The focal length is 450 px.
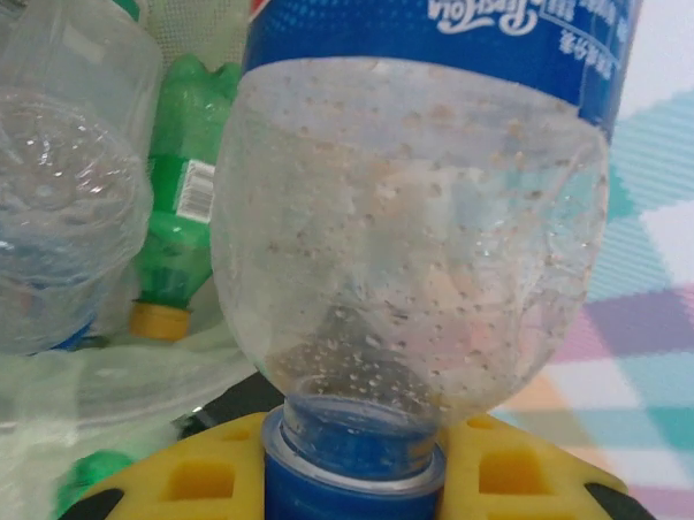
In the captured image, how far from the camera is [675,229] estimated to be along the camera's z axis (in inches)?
14.98

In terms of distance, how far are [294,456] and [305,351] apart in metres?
0.01

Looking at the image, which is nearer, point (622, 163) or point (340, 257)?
point (340, 257)

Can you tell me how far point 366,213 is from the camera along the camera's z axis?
0.06 meters

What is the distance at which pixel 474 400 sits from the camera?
0.07m

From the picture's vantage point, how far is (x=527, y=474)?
0.214 ft

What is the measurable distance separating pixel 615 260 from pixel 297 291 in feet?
1.45

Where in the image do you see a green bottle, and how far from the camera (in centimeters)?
(180, 207), 23.0 centimeters

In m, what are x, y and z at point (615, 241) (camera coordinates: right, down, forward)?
(0.246, -0.017, 0.412)

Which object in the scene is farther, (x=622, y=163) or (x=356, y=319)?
(x=622, y=163)

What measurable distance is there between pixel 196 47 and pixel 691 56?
1.076ft

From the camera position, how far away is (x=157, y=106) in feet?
0.81

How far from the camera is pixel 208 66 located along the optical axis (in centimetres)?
29.5

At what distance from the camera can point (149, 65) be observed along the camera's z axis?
22.5cm

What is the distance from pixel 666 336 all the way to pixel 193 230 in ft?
1.53

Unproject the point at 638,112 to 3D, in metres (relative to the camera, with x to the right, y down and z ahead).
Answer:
(0.218, -0.111, 0.337)

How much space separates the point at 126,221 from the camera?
0.14 m

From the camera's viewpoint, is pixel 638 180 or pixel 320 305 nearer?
pixel 320 305

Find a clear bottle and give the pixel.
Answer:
(410, 219)
